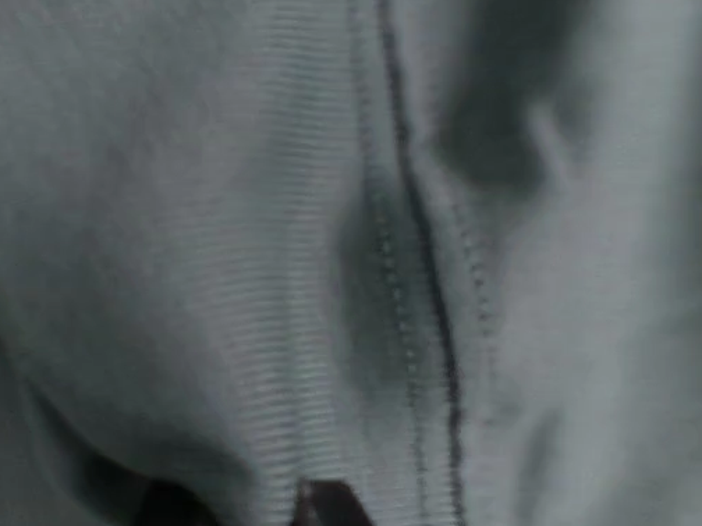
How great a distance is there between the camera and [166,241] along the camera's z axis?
12.2 cm

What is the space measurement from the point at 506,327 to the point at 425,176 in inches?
0.73

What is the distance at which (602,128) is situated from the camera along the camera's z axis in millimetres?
140

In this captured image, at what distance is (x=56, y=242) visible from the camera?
123mm

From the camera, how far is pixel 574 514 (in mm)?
148

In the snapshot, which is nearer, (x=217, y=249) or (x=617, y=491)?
(x=217, y=249)

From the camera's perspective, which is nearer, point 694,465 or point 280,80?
point 280,80

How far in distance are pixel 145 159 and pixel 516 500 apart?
0.057 meters

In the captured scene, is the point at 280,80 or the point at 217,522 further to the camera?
the point at 280,80

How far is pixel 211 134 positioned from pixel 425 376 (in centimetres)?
3.5

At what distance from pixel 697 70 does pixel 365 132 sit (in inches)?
1.50

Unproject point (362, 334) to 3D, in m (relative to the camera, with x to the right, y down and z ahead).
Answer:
(0.001, 0.008, 0.135)

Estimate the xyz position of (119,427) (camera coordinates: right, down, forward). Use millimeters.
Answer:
(-22, 16, 119)

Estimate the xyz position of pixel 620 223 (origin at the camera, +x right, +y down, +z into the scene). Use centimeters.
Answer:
(3.0, -0.4, 14.4)

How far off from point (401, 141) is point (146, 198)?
30 millimetres

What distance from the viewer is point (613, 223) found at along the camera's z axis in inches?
5.65

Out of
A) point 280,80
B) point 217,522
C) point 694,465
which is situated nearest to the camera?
point 217,522

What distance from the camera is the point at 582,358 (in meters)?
0.145

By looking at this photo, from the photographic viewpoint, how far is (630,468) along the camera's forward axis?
149 millimetres

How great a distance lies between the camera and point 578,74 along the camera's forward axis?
13.8cm

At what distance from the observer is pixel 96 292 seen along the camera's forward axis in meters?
0.122

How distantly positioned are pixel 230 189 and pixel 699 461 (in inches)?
2.58

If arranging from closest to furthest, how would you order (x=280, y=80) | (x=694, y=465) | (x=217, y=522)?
(x=217, y=522), (x=280, y=80), (x=694, y=465)
